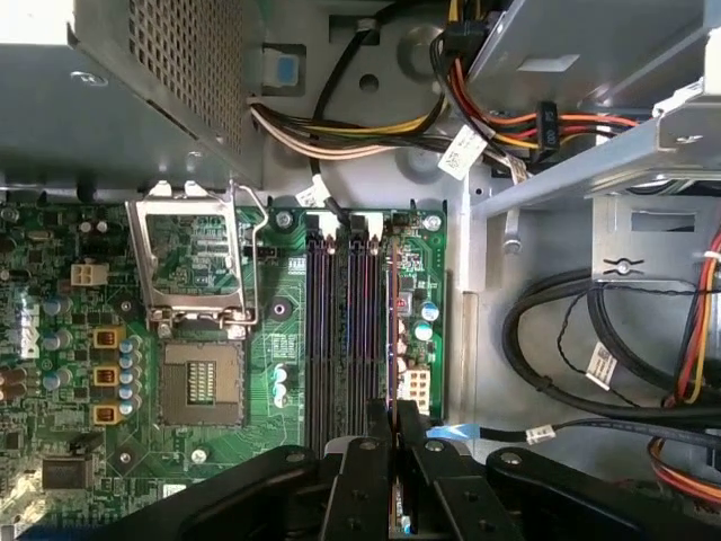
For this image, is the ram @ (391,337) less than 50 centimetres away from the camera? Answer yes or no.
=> yes
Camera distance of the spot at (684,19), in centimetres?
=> 13.1 centimetres
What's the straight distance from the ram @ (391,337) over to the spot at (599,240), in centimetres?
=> 9.7 centimetres
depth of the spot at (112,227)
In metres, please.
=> 0.208 metres
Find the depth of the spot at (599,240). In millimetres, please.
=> 176 millimetres
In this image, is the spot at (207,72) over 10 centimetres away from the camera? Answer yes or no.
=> yes
